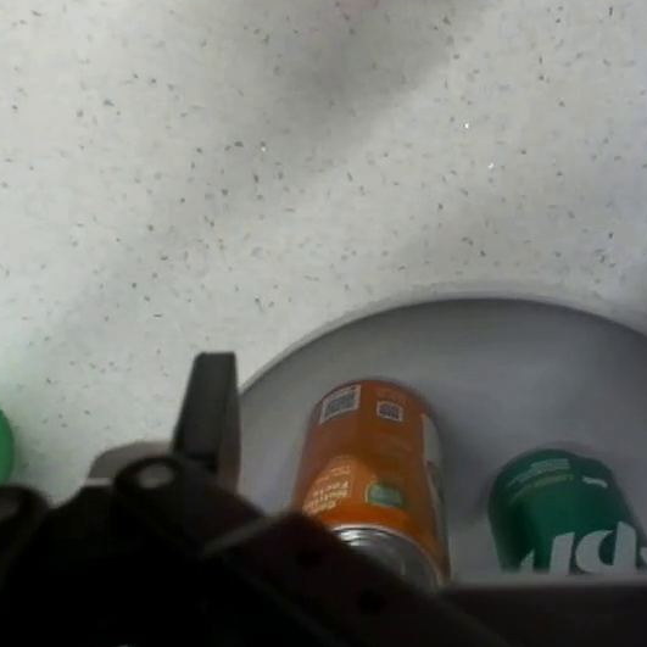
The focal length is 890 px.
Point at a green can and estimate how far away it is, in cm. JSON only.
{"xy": [569, 509], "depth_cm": 33.6}
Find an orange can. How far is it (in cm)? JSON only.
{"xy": [371, 457], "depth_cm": 31.0}
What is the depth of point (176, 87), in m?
0.33
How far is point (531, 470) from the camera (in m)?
0.36
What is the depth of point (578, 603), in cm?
9.4
